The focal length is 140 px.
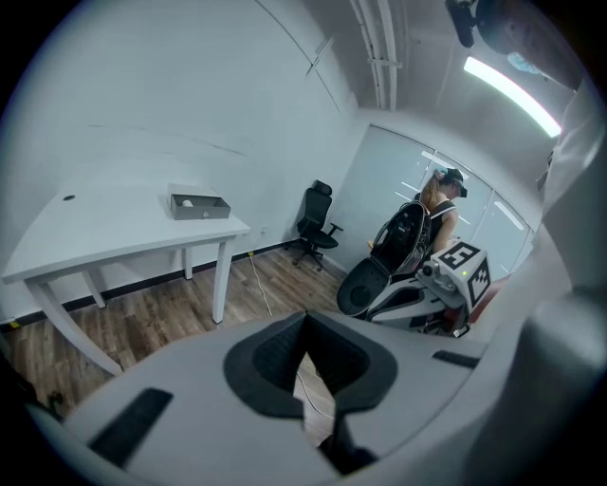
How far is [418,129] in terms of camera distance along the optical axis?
1.536 m

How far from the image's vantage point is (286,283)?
160.5cm

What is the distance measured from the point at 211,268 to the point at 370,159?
268.1 centimetres

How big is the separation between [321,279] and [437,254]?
1.879 metres

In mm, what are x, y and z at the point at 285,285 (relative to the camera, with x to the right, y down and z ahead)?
(-237, 479, 1566)

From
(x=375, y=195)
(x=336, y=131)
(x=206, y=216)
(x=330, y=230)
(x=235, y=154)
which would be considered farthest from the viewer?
(x=330, y=230)

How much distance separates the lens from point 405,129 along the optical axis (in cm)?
164.0

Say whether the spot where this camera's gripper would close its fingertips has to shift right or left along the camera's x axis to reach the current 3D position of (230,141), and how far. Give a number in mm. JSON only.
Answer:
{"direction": "left", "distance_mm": 534}

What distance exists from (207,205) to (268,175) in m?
0.854

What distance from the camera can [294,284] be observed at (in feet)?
5.444

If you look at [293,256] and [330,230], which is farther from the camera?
[330,230]

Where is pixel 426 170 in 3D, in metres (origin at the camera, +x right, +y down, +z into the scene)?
(1.850, -1.118, 1.665)

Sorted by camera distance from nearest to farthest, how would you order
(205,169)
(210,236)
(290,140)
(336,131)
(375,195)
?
(210,236) → (205,169) → (290,140) → (336,131) → (375,195)

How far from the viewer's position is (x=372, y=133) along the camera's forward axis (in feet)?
6.283

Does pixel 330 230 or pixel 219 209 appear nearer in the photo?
pixel 219 209

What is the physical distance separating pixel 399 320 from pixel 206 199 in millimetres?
808

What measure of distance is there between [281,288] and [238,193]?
3.400 feet

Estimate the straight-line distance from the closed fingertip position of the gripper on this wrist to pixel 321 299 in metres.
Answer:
1.644

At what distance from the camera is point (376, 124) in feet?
6.032

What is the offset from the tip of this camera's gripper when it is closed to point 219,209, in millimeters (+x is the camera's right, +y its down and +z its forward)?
(-380, -199, 443)

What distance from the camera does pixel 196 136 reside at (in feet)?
1.984

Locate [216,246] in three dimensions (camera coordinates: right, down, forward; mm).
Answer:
(-827, 31, 1197)

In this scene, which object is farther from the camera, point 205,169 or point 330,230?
point 330,230

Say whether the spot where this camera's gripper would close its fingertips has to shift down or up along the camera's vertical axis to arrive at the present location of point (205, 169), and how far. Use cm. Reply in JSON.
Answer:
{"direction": "up", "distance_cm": 54.6}

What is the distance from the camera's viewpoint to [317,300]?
62.14 inches

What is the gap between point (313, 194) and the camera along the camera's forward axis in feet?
7.097

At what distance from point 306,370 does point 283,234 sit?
174.0 centimetres
